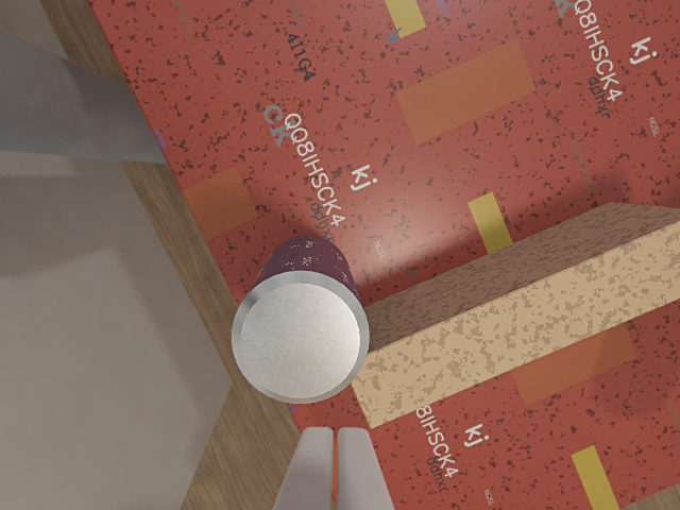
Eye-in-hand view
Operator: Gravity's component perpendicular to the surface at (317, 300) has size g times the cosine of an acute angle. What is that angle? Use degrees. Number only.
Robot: 0
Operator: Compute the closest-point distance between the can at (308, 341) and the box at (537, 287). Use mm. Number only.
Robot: 6
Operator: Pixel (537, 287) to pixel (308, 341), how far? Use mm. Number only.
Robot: 118
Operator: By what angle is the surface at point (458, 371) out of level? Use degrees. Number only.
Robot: 0
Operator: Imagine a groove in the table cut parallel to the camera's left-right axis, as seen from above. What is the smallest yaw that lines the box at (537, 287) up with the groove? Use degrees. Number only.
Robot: 23
